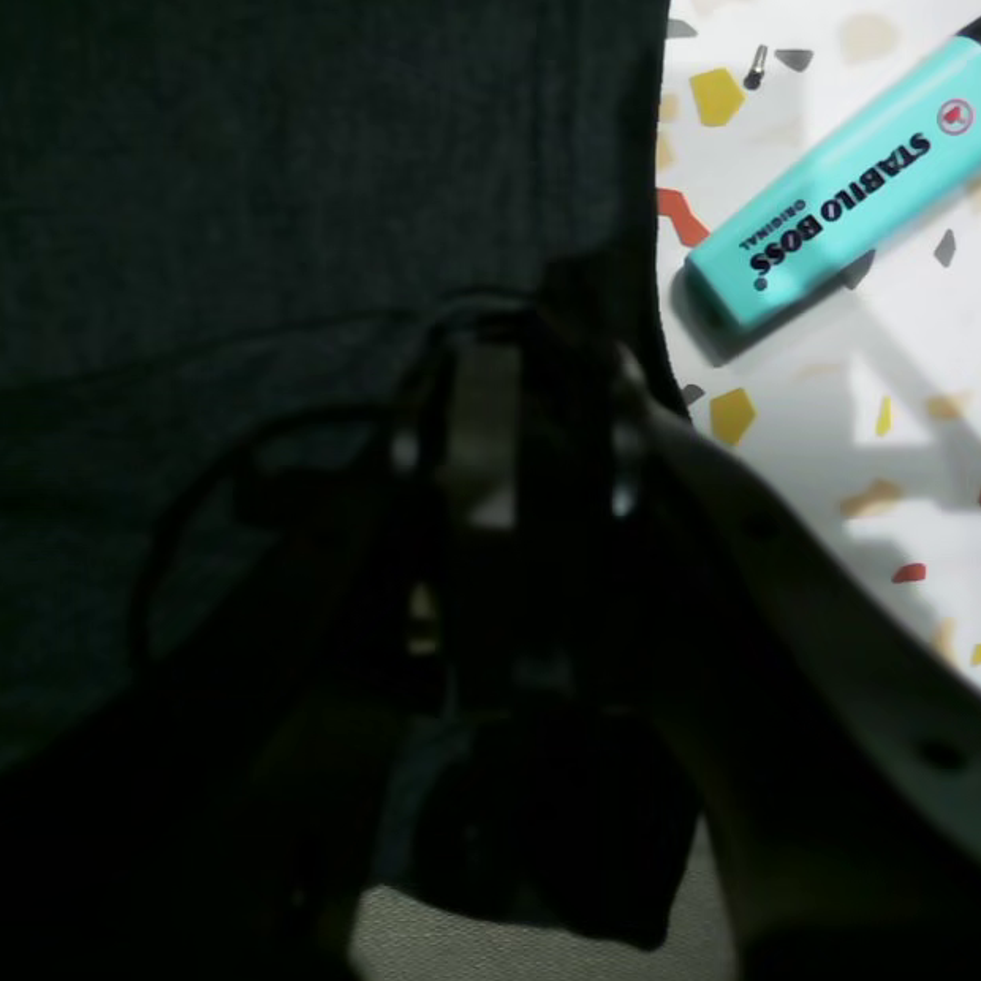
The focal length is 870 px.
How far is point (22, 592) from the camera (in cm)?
19.6
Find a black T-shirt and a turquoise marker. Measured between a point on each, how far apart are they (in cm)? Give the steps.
Black T-shirt: pixel (40, 144), depth ≈ 18.9 cm
Turquoise marker: pixel (948, 121), depth ≈ 18.3 cm
Offset across the image ≈ 19.6 cm
Depth offset = 18.9 - 18.3 = 0.6 cm
Distance = sqrt(offset across the image^2 + depth offset^2) = sqrt(19.6^2 + 0.6^2) = 19.6 cm
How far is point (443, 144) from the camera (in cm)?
19.4
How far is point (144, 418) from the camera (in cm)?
19.5
